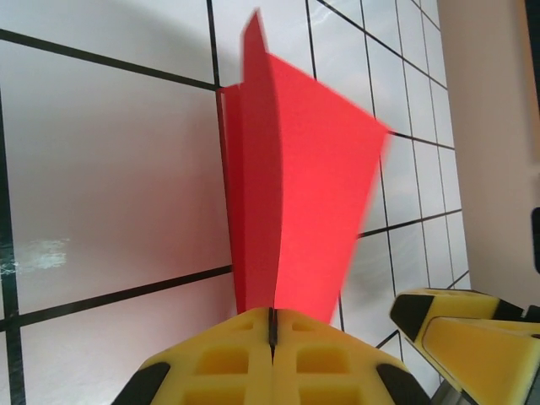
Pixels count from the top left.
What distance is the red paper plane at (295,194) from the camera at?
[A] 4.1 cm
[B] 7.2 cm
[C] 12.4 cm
C

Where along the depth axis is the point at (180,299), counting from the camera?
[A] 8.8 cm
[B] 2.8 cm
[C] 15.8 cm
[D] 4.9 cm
C

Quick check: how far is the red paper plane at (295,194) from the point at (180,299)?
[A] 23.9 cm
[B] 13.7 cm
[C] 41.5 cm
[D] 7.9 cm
D

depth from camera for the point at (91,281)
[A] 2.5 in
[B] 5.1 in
B

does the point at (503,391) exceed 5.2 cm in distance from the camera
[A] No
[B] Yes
B

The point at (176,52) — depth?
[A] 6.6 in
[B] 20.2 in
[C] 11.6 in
A

